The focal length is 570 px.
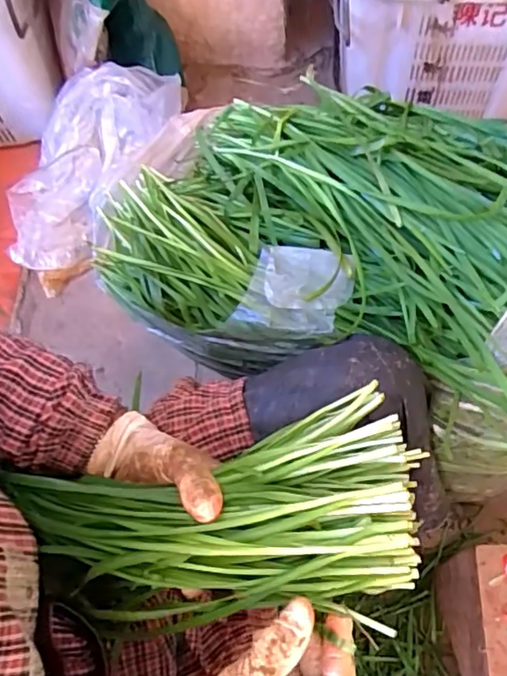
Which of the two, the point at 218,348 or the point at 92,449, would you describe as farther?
the point at 218,348

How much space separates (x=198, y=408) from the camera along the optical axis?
1.662ft

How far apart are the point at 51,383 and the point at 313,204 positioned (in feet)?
1.002

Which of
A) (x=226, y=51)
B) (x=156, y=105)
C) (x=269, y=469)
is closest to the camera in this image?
(x=269, y=469)

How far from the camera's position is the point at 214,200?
24.45 inches

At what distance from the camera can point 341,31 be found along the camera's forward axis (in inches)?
40.43

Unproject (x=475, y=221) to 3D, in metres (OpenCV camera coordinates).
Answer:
(0.206, -0.107, 0.519)

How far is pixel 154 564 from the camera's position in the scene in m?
0.383

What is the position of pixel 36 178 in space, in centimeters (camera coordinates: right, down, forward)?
(-37.9, -27.9, 109.9)

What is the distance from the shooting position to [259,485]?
392 millimetres

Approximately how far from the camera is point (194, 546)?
0.371m

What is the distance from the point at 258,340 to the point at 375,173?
0.201 meters

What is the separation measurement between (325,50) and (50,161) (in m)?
0.674

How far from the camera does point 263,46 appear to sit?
1306 mm

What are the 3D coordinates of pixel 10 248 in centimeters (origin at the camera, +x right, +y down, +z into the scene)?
(-40.9, -14.8, 105.3)

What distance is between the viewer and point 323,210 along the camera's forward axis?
588 mm

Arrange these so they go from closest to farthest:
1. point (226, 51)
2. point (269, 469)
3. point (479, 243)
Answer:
point (269, 469) → point (479, 243) → point (226, 51)

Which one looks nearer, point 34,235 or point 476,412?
point 476,412

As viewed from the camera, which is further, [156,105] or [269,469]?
[156,105]

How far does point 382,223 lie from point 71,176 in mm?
740

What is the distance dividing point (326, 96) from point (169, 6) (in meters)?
0.778

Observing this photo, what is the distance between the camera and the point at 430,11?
3.152ft

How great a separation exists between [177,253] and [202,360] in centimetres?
11.7
